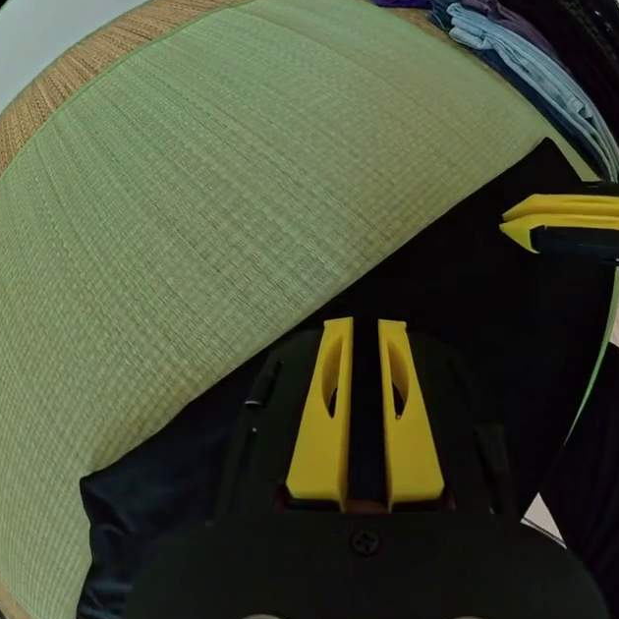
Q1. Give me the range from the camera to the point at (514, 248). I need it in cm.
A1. 20.2

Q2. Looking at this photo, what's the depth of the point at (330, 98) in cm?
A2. 24.0

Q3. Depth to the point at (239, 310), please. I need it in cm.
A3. 19.6

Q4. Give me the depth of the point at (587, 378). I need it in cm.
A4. 17.1

